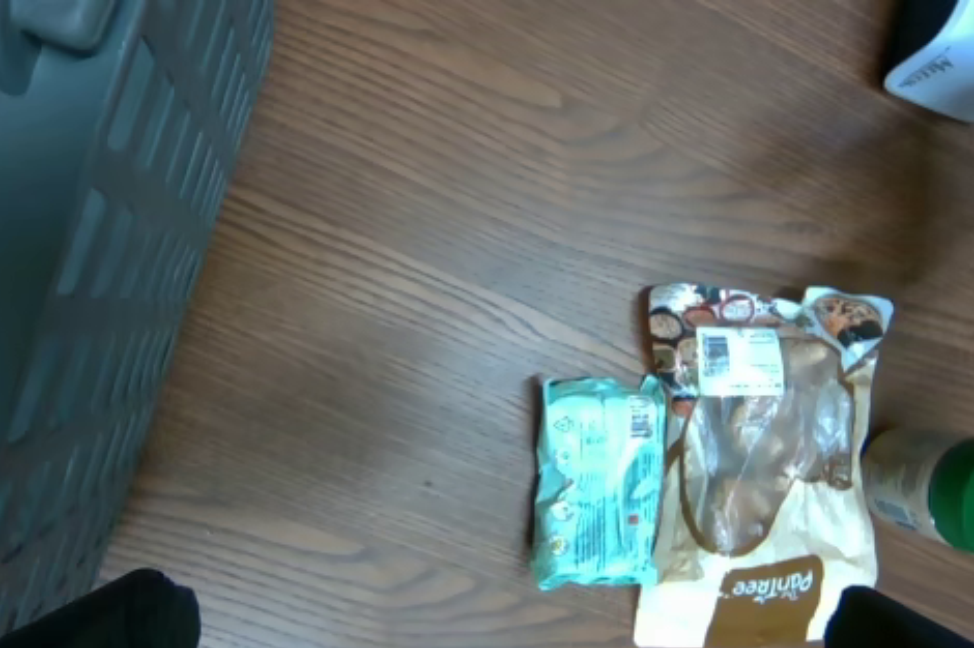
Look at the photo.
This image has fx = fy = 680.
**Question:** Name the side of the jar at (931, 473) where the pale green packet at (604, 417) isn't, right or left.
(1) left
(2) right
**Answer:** 2

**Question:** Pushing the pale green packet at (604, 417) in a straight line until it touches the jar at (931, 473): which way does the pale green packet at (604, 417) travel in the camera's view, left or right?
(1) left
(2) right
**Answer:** 2

